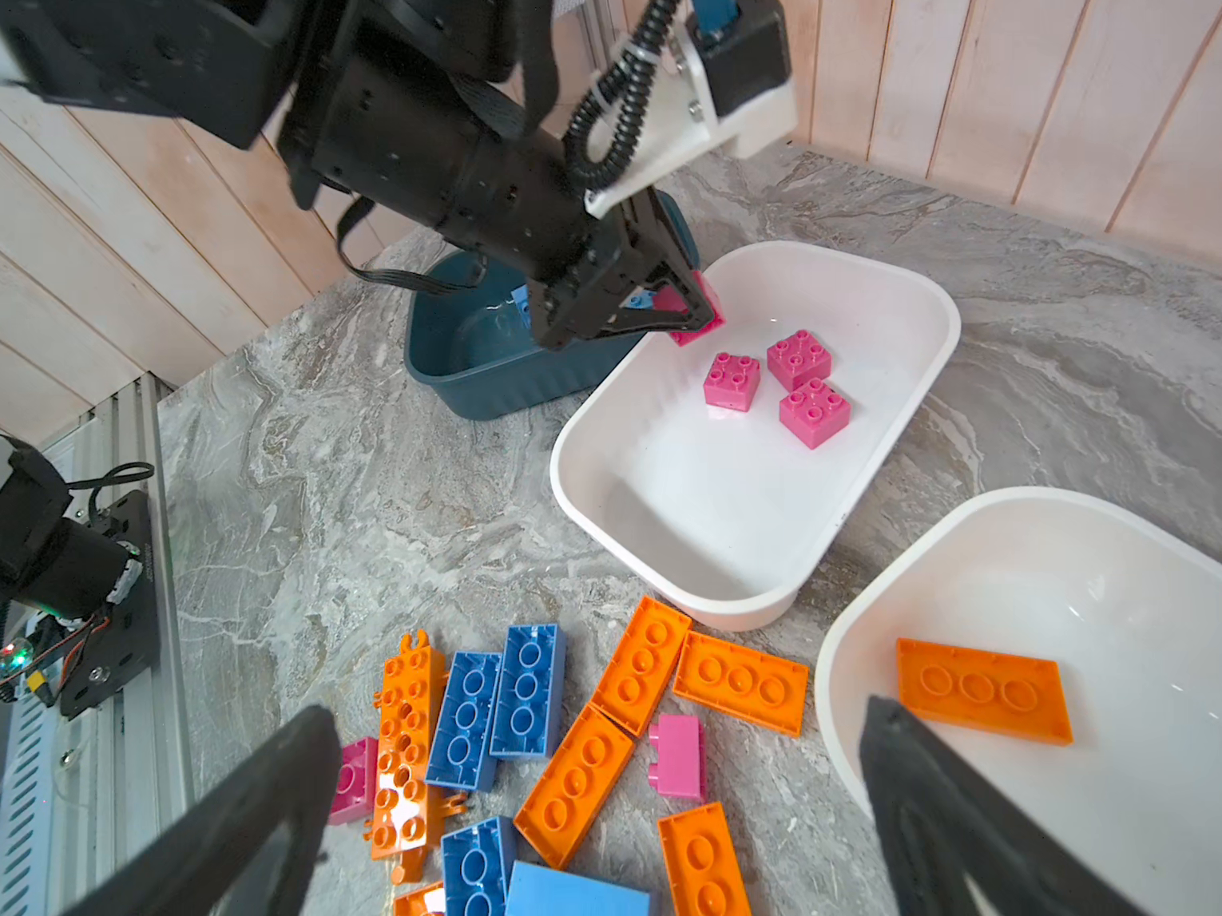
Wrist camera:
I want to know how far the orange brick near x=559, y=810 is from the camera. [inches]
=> Approx. 10.6 in.
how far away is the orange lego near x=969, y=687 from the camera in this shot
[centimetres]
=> Approx. 24.7 cm.
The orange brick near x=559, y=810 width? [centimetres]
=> Approx. 3.4 cm.
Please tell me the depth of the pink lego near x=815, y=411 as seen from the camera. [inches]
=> Approx. 13.6 in.
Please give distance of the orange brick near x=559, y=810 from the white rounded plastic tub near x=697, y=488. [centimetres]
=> Approx. 19.0 cm.
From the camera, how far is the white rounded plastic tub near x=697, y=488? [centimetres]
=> Approx. 36.1 cm.
